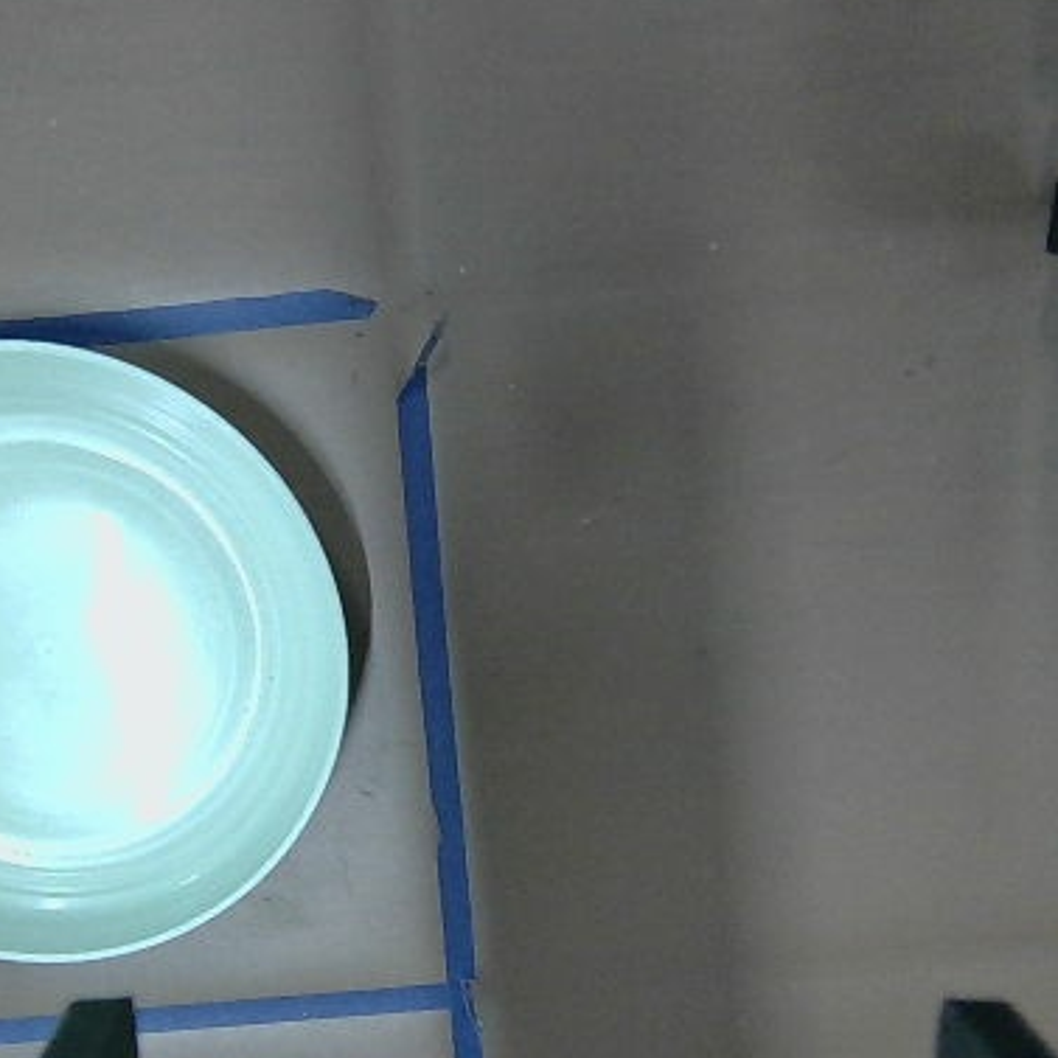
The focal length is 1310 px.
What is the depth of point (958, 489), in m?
0.415
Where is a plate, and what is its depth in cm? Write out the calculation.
Position in the image: (29, 649)
Edge pixels: (28, 343), (28, 958)
Apparent size = 958 − 343 = 615 px
True size ≈ 19.8 cm
Distance = focal length × true size ÷ apparent size = 1310 × 19.8 ÷ 615 = 42.2 cm
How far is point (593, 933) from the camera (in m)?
0.456
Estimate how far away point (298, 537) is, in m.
0.405
